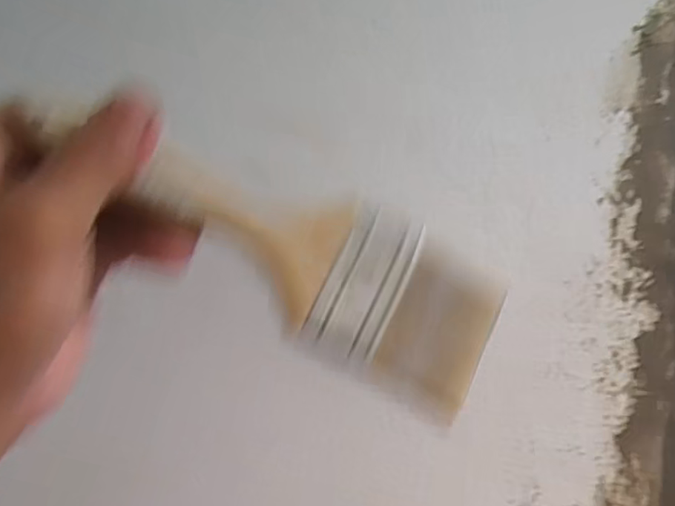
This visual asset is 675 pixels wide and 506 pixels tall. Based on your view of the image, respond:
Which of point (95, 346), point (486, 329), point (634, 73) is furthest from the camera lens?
point (634, 73)

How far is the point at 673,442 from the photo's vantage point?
281 mm

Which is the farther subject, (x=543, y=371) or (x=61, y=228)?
(x=543, y=371)

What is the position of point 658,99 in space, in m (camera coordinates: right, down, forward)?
(0.188, -0.090, 0.321)

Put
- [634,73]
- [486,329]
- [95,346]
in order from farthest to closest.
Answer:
[634,73], [486,329], [95,346]

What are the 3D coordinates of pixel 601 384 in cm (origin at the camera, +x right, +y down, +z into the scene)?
(14.0, 7.0, 29.0)

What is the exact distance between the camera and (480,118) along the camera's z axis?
1.071 feet

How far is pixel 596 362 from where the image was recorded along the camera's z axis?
293mm

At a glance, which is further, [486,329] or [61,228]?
[486,329]

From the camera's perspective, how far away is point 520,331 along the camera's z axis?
29.8cm

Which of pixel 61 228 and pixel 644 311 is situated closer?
pixel 61 228

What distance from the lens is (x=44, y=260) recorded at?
0.17 meters

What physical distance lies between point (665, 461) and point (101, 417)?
274mm

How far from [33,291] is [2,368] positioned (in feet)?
0.09

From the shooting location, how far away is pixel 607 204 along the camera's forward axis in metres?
0.31

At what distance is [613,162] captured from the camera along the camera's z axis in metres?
0.32

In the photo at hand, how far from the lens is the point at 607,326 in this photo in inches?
11.69

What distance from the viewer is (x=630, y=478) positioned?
0.917ft

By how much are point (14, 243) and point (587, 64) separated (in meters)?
0.32

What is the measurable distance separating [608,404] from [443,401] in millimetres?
107

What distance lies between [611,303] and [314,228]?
18.0cm

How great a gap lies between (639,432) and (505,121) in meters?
0.18

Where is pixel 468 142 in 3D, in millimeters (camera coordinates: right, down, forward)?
(77, -65, 322)
